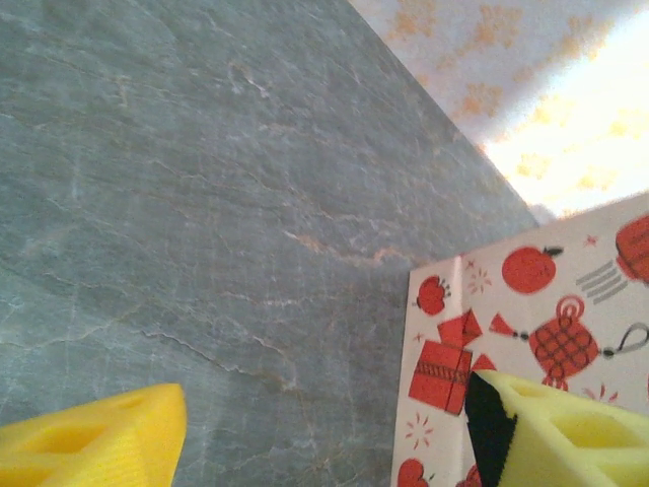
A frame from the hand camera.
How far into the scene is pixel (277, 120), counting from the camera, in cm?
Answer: ~31.3cm
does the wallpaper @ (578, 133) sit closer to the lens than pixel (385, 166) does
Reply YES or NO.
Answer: NO
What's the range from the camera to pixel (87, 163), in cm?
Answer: ~20.9cm
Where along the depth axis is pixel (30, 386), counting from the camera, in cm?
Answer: ~16.7cm
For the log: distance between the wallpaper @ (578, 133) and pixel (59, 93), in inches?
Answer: ~23.2in
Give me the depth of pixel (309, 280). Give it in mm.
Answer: ~286mm
